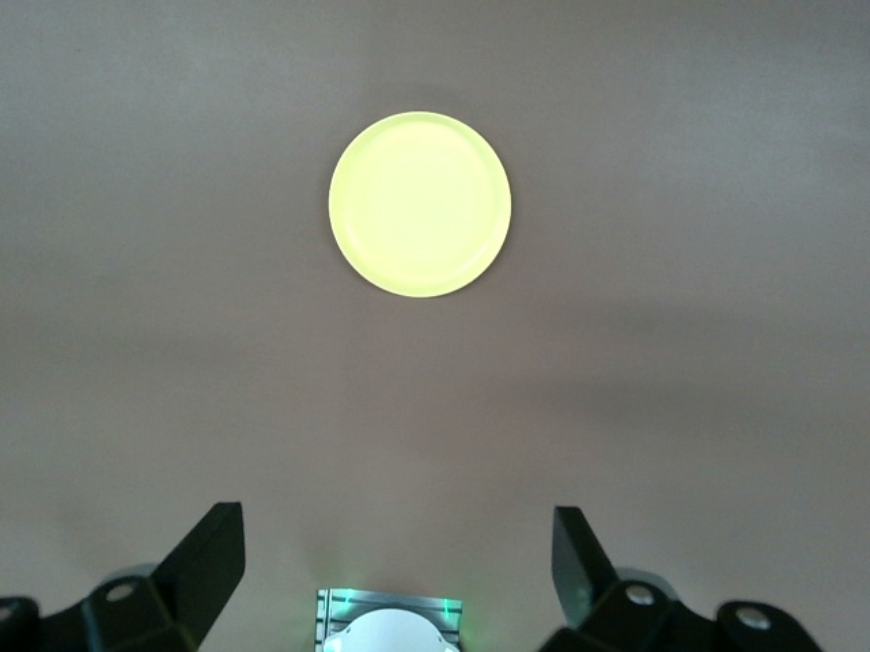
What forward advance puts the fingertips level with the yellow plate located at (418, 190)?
The along-axis distance from the fingertips to the yellow plate located at (418, 190) works out to 40.0 cm.
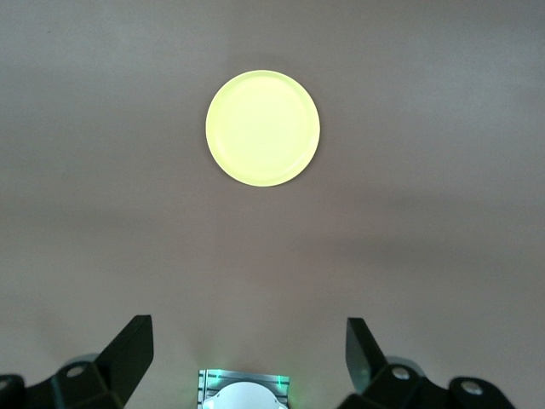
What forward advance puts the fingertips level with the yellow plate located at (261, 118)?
The along-axis distance from the fingertips to the yellow plate located at (261, 118) works out to 40.0 cm.
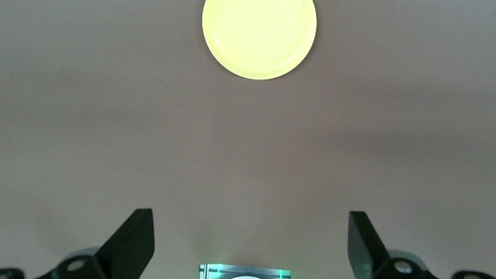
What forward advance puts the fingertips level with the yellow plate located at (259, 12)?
The along-axis distance from the fingertips to the yellow plate located at (259, 12) works out to 40.3 cm.
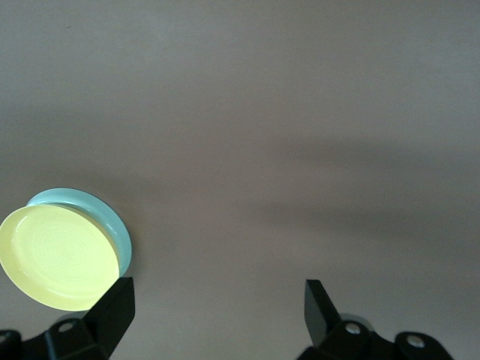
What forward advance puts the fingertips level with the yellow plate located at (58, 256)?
The along-axis distance from the fingertips to the yellow plate located at (58, 256) works out to 27.1 cm.
